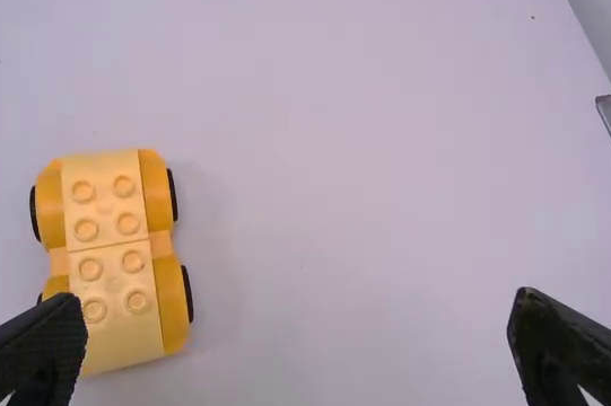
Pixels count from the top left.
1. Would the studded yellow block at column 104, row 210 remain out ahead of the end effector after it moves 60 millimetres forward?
Yes.
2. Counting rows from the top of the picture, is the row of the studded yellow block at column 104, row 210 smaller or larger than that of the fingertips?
Smaller.
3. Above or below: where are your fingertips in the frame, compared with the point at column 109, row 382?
Above.
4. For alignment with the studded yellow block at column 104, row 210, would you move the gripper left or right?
left
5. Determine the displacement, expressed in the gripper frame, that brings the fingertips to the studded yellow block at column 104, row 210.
79 millimetres to the left / 28 millimetres down / 84 millimetres forward.
